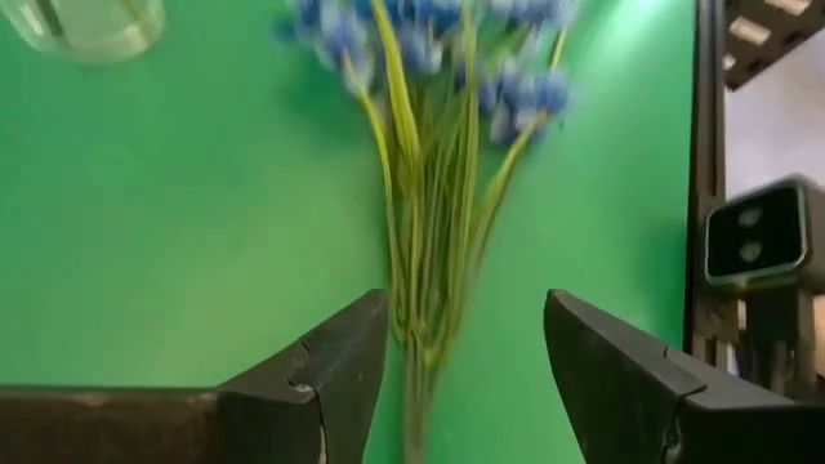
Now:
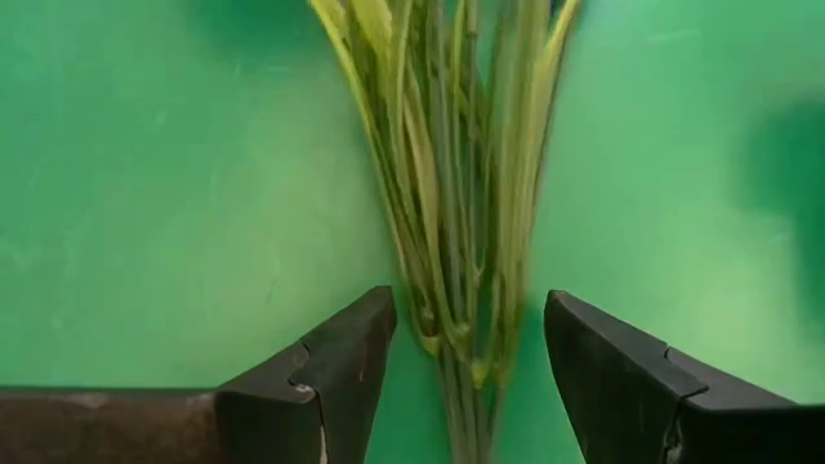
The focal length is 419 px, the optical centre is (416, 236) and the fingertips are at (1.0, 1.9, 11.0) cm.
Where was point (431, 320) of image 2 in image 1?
[404, 319]
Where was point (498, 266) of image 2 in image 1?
[449, 293]
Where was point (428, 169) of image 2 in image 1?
[420, 235]
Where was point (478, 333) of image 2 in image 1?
[432, 332]
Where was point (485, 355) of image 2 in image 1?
[434, 345]
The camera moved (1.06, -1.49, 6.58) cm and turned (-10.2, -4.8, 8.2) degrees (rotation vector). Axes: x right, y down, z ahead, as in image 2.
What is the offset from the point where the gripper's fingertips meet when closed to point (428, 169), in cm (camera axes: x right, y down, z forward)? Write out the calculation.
In image 1: (420, 235)
Lens distortion: small
With the camera's turn undone = (420, 235) rotated by (10.2, 4.8, -8.2) degrees = (450, 156)
Shift in x = 450 - 428 = 22 px
Pixels from centre = 450 - 416 = 34 px
Depth = (focal length * move right - pixels from centre * move ahead) / shift = (419 * 1.06 - 34 * 6.58) / 22 = (444.14 - 223.72) / 22 = 220.42 / 22 = 10.0 cm
Right of the camera = (x - centre x) * depth / focal length = (428 - 416) * 10.0 / 419 = 0.3 cm
Down from the camera = (y - centre y) * depth / focal length = (169 - 236) * 10.0 / 419 = -1.6 cm
Offset = (right, down, depth) - fingertips = (0.3, -1.6, 10.0) - (1.0, 1.9, 11.0) = (-0.7, -3.5, -1.0) cm
Between the fingers? no
